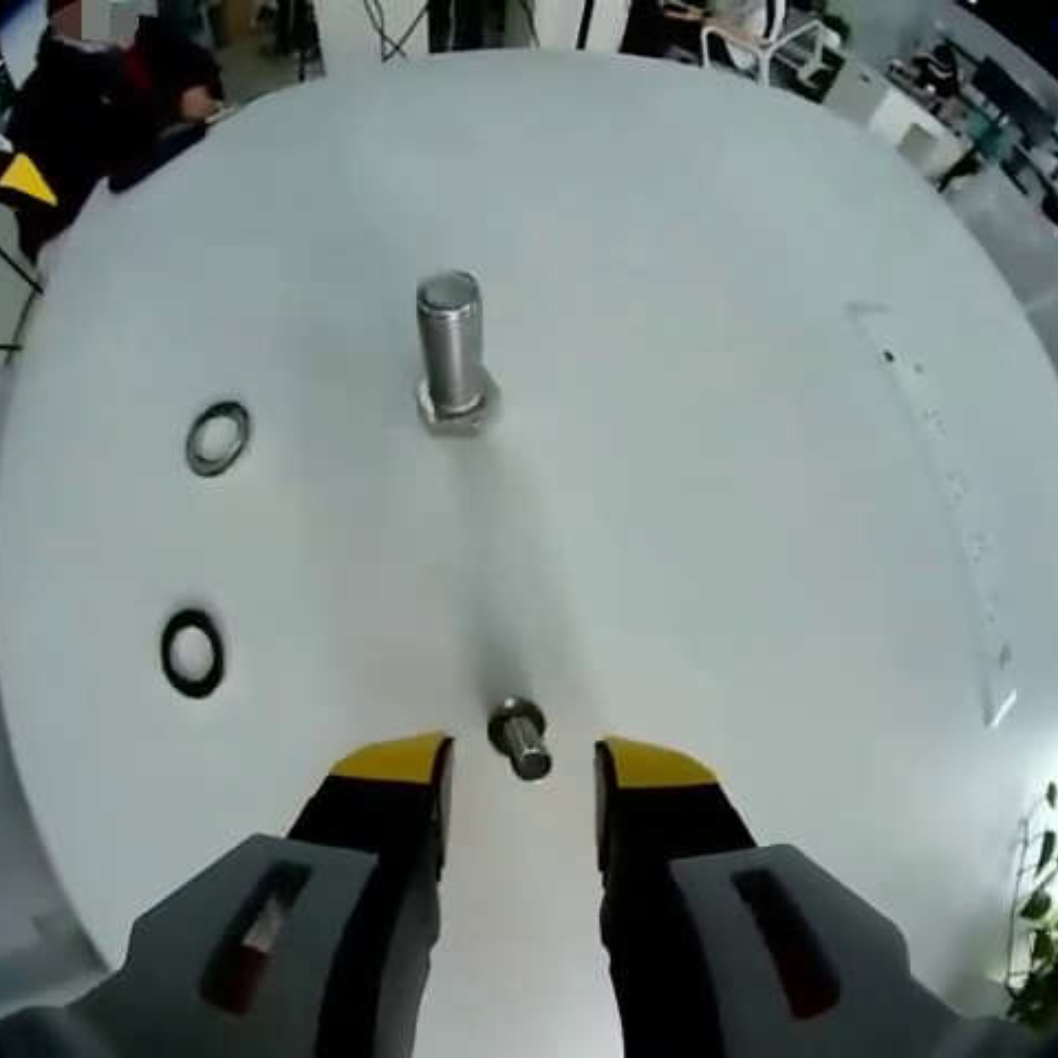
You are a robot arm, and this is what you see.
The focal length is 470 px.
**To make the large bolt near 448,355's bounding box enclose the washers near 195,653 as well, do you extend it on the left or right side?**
left

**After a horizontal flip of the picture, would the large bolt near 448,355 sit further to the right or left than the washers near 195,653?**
left

